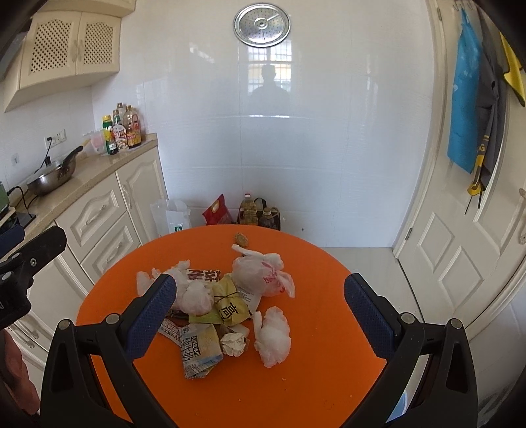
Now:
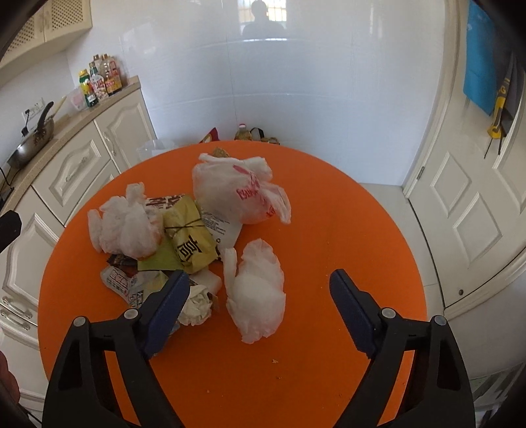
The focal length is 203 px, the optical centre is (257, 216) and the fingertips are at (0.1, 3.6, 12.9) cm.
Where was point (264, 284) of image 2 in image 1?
[278, 332]
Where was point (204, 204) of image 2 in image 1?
[238, 281]
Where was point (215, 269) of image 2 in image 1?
[247, 323]
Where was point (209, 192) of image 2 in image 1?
[243, 275]
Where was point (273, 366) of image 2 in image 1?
[282, 382]
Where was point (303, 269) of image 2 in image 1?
[301, 324]
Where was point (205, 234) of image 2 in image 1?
[241, 302]
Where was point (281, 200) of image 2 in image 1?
[289, 282]
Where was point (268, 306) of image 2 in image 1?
[281, 344]
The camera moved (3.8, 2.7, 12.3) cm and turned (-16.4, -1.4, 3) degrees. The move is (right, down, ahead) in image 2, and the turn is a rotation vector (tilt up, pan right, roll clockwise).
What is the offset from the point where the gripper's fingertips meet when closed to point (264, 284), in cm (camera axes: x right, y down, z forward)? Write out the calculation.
Same point in image 1: (278, 332)
Lens distortion: too large to triangulate
Depth by eye ≈ 15.6 cm
Right of the camera ≈ 0.5 cm
Down from the camera ≈ 5.4 cm
Offset = (right, down, depth) − fingertips = (0.5, 5.4, 15.6) − (0.1, 3.6, 12.9) = (0.4, 1.8, 2.7) cm
Would closing now pinch that exact spot? no
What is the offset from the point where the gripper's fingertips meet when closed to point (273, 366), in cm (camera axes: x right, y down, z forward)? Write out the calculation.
Same point in image 1: (282, 382)
Lens distortion: too large to triangulate
Depth by eye ≈ 14.2 cm
Right of the camera ≈ 1.4 cm
Down from the camera ≈ 13.1 cm
Offset = (right, down, depth) − fingertips = (1.4, 13.1, 14.2) − (0.1, 3.6, 12.9) = (1.3, 9.5, 1.3) cm
Would closing now pinch that exact spot? no
